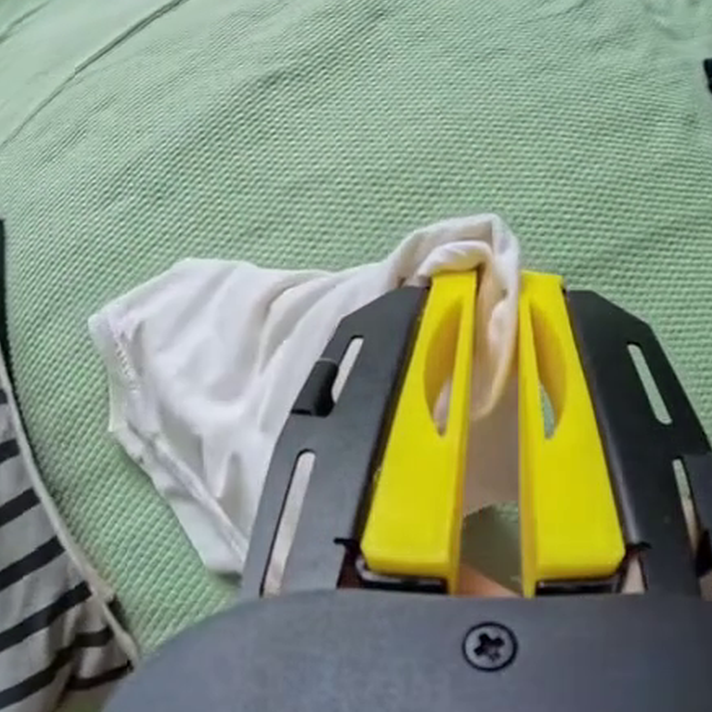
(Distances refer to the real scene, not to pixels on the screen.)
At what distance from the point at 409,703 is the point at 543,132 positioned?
44.5 centimetres

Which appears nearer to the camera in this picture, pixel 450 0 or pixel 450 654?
pixel 450 654

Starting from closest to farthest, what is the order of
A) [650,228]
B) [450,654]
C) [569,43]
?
1. [450,654]
2. [650,228]
3. [569,43]

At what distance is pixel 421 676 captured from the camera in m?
0.050

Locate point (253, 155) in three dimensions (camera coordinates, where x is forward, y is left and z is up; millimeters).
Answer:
(419, 107, 186)

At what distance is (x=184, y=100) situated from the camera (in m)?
0.443

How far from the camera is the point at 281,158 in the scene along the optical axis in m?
0.415

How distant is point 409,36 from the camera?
428 millimetres

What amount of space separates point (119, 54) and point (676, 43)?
0.719 meters

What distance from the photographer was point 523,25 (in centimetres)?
40.7

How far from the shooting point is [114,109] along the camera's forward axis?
455 millimetres

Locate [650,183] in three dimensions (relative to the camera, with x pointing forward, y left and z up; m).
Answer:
(0.346, -0.273, 0.163)

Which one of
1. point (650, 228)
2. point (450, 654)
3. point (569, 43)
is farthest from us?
point (569, 43)

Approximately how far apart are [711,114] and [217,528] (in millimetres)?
641

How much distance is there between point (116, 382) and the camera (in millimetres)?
396

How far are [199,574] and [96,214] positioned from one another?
34.0 cm

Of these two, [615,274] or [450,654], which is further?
[615,274]

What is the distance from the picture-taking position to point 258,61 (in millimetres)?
441

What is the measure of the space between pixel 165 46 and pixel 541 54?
0.457 m

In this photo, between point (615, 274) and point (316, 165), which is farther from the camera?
point (316, 165)

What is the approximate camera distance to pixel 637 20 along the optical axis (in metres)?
0.391

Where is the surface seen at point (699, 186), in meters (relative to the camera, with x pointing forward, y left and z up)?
(0.338, -0.332, 0.166)

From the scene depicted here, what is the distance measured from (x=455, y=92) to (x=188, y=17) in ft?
1.265
